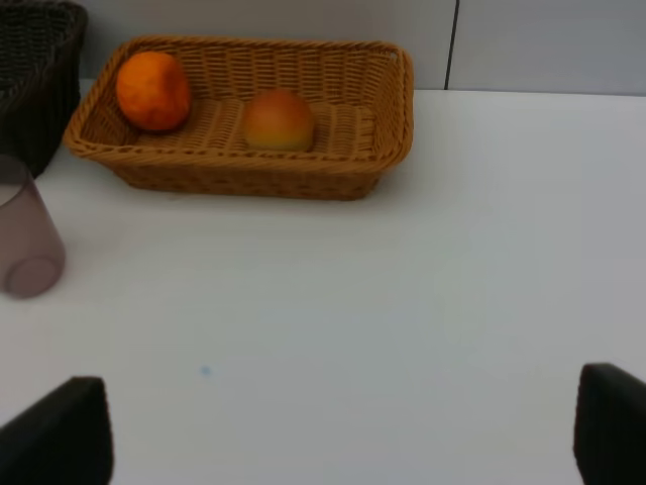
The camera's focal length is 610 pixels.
Against the dark basket seen at 41,32, is the translucent mauve cup seen at 32,252 down or up in the picture?
Down
Look at the translucent mauve cup seen at 32,252: is the tan basket seen at 355,85 to its left or its right in the photo?
Right
Taking the dark basket seen at 41,32 as reference, does the tan basket seen at 355,85 lie to the right or left of it in the picture?
Right
In screen terms, is the tan basket seen at 355,85 up or down from the translucent mauve cup seen at 32,252?
Up
